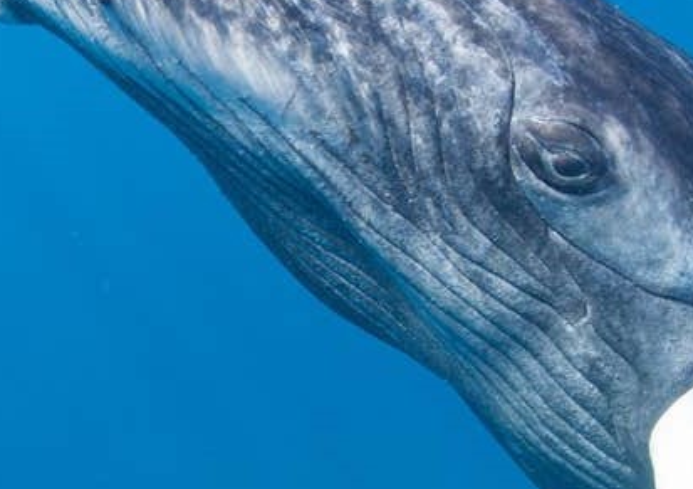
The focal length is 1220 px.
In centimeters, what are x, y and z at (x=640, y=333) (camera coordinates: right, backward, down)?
(100, -410, 30)

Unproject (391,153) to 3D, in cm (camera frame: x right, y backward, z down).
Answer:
(15, -392, -29)

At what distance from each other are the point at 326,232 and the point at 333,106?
690 millimetres

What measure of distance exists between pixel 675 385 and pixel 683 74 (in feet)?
3.63

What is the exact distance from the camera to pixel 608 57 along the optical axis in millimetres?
3986

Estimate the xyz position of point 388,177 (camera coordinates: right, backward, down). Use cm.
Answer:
(14, -397, -22)

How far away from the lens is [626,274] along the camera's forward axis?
4.03m

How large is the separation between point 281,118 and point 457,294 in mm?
896

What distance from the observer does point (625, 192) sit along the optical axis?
3.90m

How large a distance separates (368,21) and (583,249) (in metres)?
1.03

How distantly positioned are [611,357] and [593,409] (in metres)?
0.26

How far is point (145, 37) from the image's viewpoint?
376cm

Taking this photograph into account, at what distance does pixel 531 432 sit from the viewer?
463 cm

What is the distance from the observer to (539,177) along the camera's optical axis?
12.7 ft

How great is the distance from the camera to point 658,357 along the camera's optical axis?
4.12 m

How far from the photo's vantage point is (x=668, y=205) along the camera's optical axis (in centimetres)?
395

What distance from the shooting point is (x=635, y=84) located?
3.99 metres

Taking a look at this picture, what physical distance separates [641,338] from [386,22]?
4.50 ft
